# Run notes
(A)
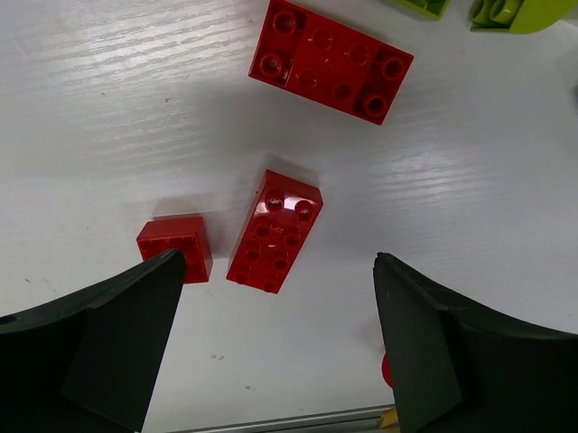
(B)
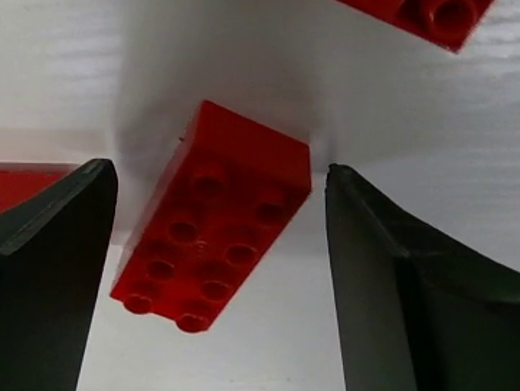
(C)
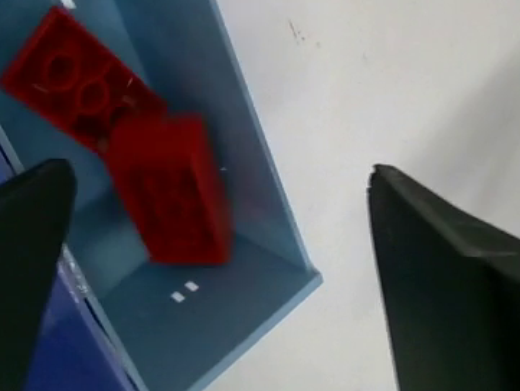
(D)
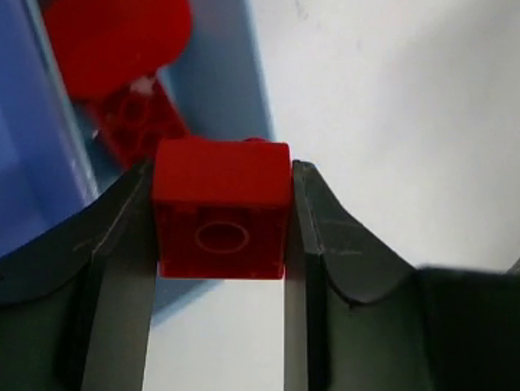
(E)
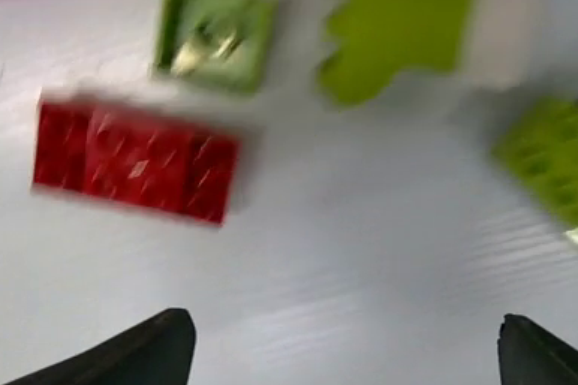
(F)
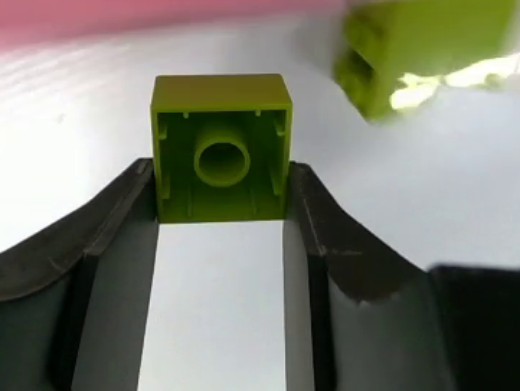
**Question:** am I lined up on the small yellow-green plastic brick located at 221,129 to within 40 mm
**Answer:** Yes

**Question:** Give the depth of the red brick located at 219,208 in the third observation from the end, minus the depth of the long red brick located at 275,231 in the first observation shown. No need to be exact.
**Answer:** -54 mm

